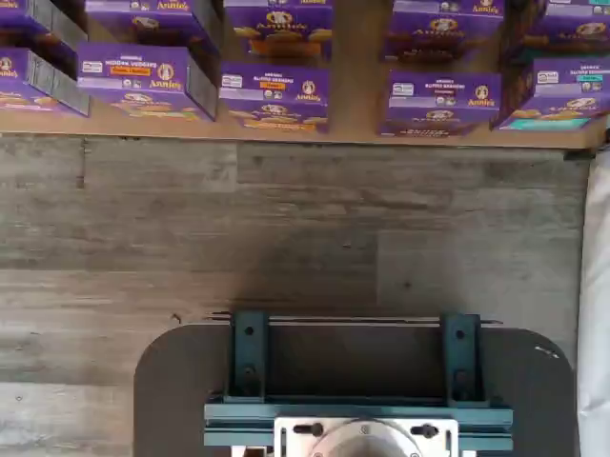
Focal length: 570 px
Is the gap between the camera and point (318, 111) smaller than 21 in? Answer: nope
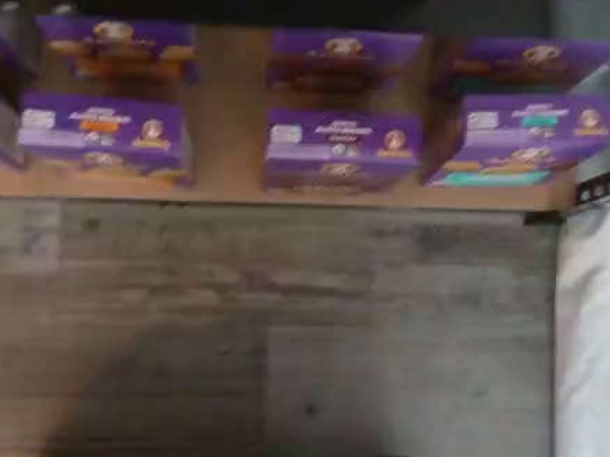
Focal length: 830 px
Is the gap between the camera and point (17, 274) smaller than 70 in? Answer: yep
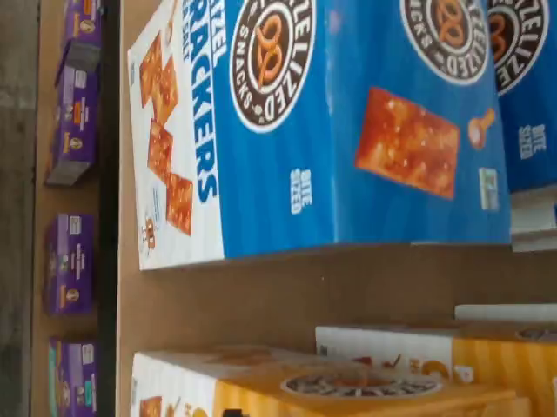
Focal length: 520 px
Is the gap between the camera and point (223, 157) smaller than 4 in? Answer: nope
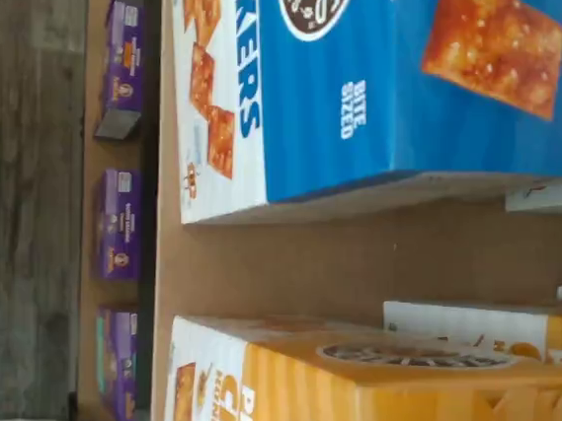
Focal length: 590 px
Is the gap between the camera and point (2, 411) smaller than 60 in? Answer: yep
